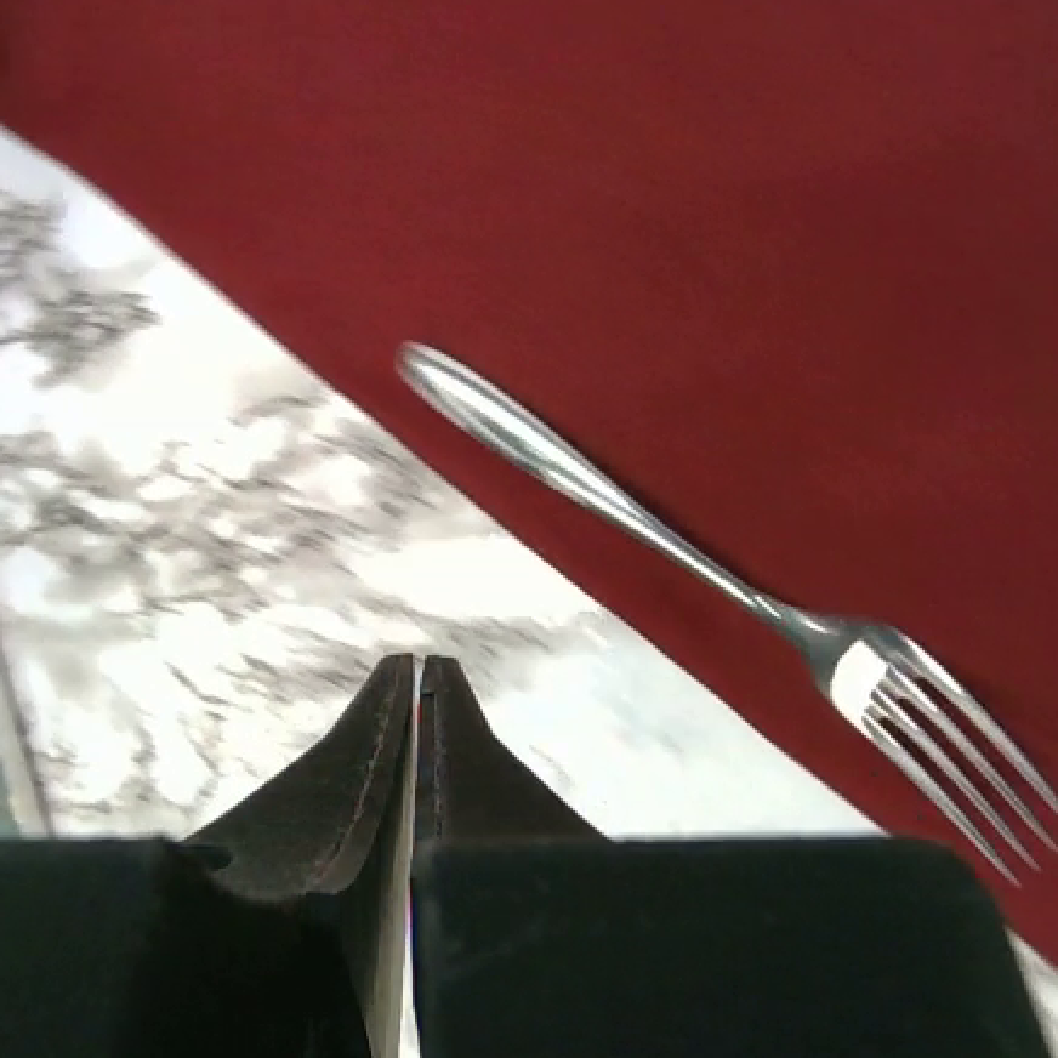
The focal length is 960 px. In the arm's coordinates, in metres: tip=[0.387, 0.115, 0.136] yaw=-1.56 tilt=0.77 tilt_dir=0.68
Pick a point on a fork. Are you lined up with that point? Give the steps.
Fork: at (879, 680)
Spot straight below the gripper: (671, 514)
Offset right in the picture ≈ 0.055 m
Offset up in the picture ≈ -0.036 m
Picture right, in the arm's axes = (cos(yaw), sin(yaw)) = (cos(-1.56), sin(-1.56)) = (0.011, -1.000)
Picture up, in the arm's axes = (-sin(yaw), cos(yaw)) = (1.000, 0.011)
Move = offset right * picture right + offset up * picture up = 0.055 * (0.011, -1.000) + (-0.036) * (1.000, 0.011) = (-0.035, -0.055) m
Goal = tip + move = (0.387, 0.115) + (-0.035, -0.055) = (0.352, 0.060) m
Length of the move = sqrt((-0.035)^2 + (-0.055)^2) = 0.065 m
Lined up (within 0.02 m)? 0.065 >= 0.02, so no
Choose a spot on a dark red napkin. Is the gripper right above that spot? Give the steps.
Dark red napkin: at (848, 251)
Spot straight below the gripper: (671, 514)
Offset right in the picture ≈ 0.038 m
Offset up in the picture ≈ 0.065 m
Picture right, in the arm's axes = (cos(yaw), sin(yaw)) = (cos(-1.56), sin(-1.56)) = (0.011, -1.000)
Picture up, in the arm's axes = (-sin(yaw), cos(yaw)) = (1.000, 0.011)
Move = offset right * picture right + offset up * picture up = 0.038 * (0.011, -1.000) + 0.065 * (1.000, 0.011) = (0.065, -0.037) m
Goal = tip + move = (0.387, 0.115) + (0.065, -0.037) = (0.452, 0.078) m
Length of the move = sqrt(0.065^2 + (-0.037)^2) = 0.075 m
Lined up (within 0.02 m)? 0.075 >= 0.02, so no
